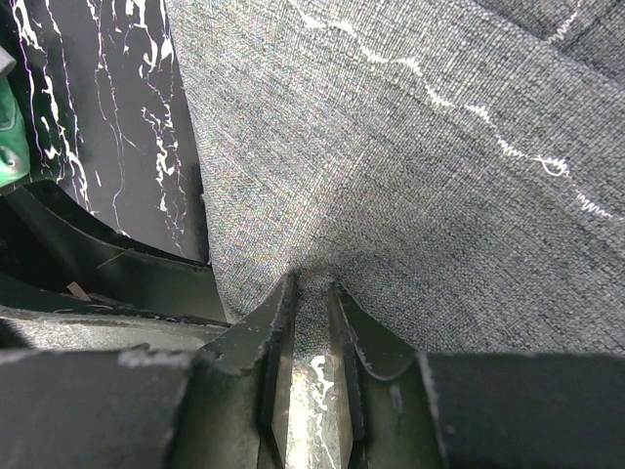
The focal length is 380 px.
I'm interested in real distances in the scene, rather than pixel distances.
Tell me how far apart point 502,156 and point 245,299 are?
0.356 feet

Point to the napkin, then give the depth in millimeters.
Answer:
(410, 166), 114 millimeters

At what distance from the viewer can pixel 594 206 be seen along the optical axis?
3.68 inches

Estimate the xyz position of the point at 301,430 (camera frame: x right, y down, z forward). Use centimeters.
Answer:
(-0.8, 10.0, 19.9)

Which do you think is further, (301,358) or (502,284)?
(301,358)

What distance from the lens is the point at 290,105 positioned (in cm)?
13.0

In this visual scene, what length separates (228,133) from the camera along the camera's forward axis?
0.149 meters

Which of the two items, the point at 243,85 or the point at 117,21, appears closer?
the point at 243,85

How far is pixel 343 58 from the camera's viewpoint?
11.8 cm

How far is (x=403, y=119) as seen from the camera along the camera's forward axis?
0.367ft

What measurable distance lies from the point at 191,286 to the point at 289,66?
0.108 meters

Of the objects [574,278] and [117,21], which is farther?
[117,21]

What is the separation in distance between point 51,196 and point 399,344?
175 mm

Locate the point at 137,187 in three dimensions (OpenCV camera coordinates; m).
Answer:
(-0.107, -0.031, 0.226)

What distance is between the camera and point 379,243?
0.128 metres

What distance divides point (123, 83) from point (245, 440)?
0.211 m

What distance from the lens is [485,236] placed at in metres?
0.110

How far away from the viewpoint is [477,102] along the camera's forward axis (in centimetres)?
10.1
